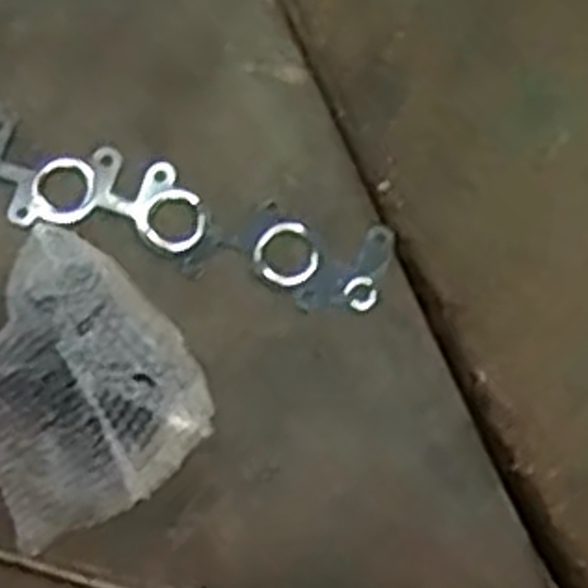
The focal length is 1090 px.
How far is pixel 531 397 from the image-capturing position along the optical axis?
70.0cm

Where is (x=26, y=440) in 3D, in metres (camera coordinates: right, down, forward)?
(-0.156, 0.085, 0.633)

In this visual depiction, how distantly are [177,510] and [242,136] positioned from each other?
25.2 cm

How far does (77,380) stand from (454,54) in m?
0.346

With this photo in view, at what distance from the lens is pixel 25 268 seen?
25.37 inches

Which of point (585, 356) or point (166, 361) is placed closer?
point (166, 361)

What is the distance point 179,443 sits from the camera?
2.045ft

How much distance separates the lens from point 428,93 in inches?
29.42

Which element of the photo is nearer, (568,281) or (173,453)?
(173,453)

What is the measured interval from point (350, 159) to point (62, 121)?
0.194m

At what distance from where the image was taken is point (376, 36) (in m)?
0.760

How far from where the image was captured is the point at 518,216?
728 mm

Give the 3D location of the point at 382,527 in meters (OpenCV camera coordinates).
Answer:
(0.053, 0.141, 0.657)

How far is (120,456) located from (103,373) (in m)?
0.048

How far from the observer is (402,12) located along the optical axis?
76.7 centimetres

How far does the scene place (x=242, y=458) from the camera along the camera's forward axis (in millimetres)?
662

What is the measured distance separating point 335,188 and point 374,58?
0.331ft

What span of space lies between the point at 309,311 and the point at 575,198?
195mm

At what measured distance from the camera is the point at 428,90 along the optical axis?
74.8cm

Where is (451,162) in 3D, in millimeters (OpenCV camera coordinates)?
(105, -88, 737)
